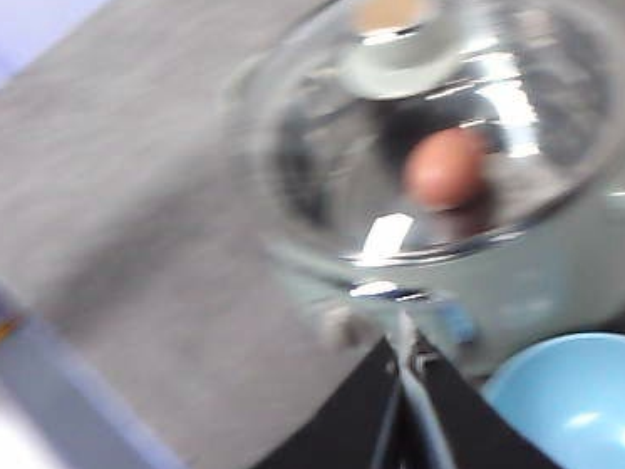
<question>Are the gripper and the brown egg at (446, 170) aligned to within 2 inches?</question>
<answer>no</answer>
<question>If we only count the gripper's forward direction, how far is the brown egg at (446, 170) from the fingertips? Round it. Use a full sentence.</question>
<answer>The along-axis distance from the fingertips to the brown egg at (446, 170) works out to 31 centimetres.</answer>
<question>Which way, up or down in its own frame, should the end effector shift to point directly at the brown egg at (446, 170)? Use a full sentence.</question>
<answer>To aim directly at the brown egg at (446, 170), the end effector must shift, in its own frame, down.</answer>
